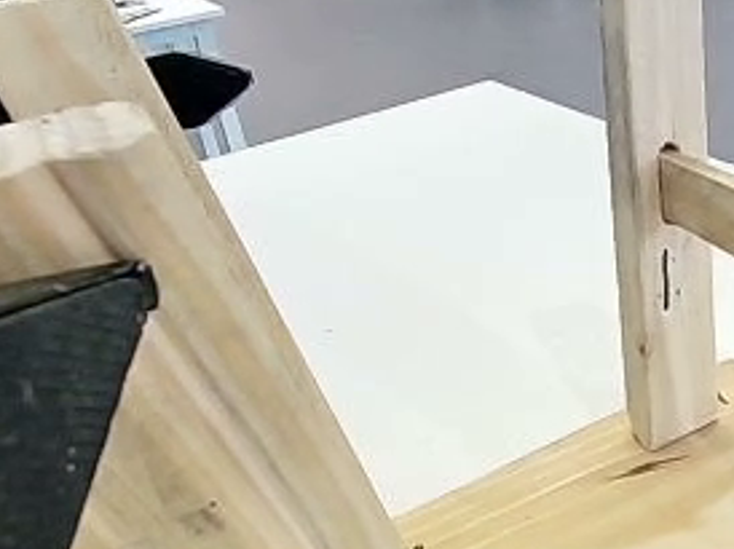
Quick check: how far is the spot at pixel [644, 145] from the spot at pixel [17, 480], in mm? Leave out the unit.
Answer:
224
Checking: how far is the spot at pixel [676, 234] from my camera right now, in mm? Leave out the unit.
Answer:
276
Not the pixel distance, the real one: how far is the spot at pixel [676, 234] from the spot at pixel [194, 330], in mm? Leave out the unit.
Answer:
209
